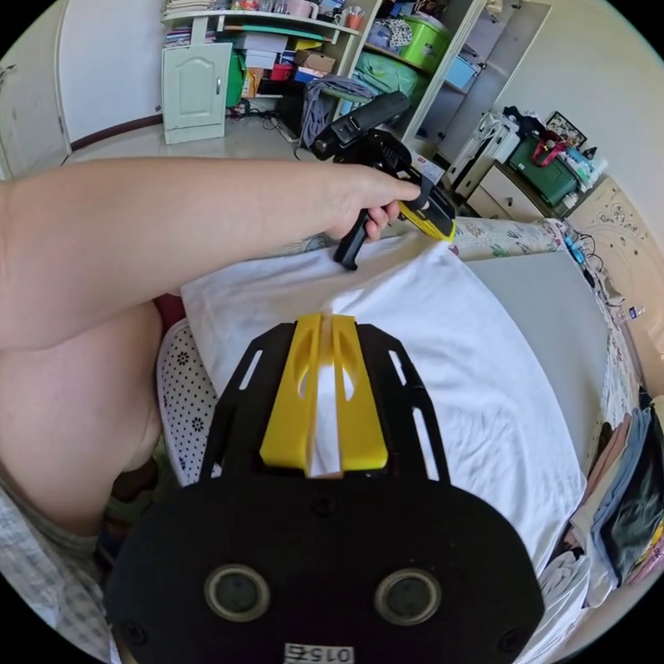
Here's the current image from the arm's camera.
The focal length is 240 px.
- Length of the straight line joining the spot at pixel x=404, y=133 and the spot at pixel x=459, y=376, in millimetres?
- 2928 mm
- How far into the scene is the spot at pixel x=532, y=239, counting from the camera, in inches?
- 37.1 in
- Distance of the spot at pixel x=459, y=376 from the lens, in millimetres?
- 345 mm
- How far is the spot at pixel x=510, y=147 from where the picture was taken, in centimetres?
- 150.8 cm
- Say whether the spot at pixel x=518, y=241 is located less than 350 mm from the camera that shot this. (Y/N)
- N
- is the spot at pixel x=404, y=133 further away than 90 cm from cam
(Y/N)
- Y
